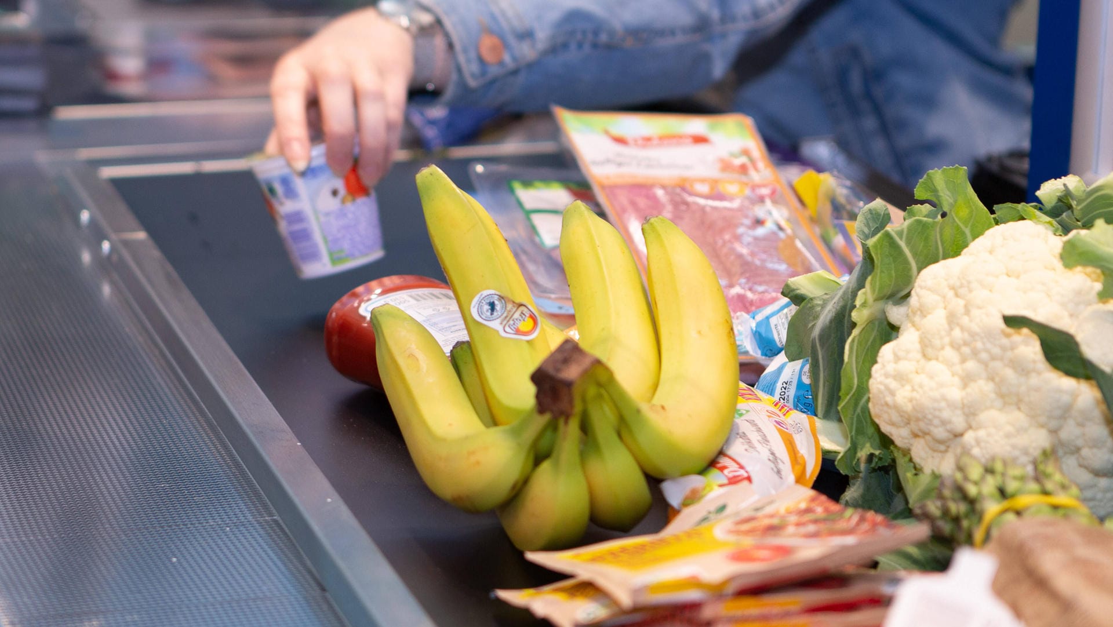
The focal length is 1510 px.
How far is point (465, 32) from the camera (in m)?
1.306
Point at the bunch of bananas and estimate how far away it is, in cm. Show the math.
Location: (612, 403)
Edge pixels: (378, 366), (736, 382)
Size in pixels = √((736 − 378)² + (382 − 366)²) = 358 px
Physical size ≈ 17.4 cm
Distance from the camera = focal length × physical size ÷ size in pixels = 1510 × 17.4 ÷ 358 = 73.4 cm
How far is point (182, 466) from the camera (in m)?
0.828
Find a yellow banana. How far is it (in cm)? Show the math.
Location: (476, 285)
Edge pixels: (434, 166), (528, 412)
Size in pixels = √((528 − 434)² + (412 − 166)²) = 263 px
Physical size ≈ 13.3 cm
Distance from the camera = focal length × physical size ÷ size in pixels = 1510 × 13.3 ÷ 263 = 76.4 cm
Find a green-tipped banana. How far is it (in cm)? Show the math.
Location: (683, 361)
Edge pixels: (677, 475), (686, 234)
Size in pixels = √((686 − 677)² + (475 − 234)²) = 241 px
Physical size ≈ 11.7 cm
Distance from the camera = focal length × physical size ÷ size in pixels = 1510 × 11.7 ÷ 241 = 73.3 cm
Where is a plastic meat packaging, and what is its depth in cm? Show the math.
Location: (699, 193)
Edge pixels: (555, 109), (833, 269)
Size in pixels = √((833 − 555)² + (269 − 109)²) = 321 px
Physical size ≈ 23.6 cm
Distance from the camera = focal length × physical size ÷ size in pixels = 1510 × 23.6 ÷ 321 = 111.0 cm
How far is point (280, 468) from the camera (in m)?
0.793
